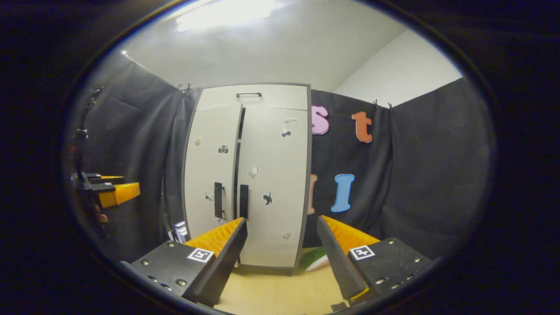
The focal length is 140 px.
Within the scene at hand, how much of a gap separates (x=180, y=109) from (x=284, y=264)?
136.1 cm

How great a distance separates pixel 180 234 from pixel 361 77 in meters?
2.59

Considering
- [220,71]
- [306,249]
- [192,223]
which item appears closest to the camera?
[192,223]

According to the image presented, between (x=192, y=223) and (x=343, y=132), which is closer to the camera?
(x=192, y=223)

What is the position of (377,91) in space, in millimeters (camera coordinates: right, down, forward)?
(1118, -901, 1143)

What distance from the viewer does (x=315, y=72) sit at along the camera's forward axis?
1.82 meters

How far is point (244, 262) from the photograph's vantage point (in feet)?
1.53

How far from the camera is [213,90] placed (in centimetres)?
55.2

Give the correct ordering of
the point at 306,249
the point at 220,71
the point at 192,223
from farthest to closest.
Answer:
the point at 220,71, the point at 306,249, the point at 192,223

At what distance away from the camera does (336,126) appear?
90.5cm

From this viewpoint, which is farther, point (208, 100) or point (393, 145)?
point (393, 145)

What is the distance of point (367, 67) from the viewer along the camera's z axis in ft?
4.09

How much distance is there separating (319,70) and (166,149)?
2332 mm

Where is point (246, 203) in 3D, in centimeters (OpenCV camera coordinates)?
(-12.2, 17.6, 47.9)

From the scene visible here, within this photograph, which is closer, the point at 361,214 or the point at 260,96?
the point at 260,96

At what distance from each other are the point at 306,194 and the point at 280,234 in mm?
214

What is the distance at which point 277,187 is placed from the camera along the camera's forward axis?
0.50m

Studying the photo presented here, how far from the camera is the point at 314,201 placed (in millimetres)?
888

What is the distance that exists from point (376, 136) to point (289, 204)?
3.099ft

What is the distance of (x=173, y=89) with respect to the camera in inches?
28.86

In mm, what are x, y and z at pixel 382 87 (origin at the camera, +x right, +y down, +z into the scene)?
(1142, -937, 1062)

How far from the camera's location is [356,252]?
63 mm

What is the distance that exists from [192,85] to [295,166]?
1243mm
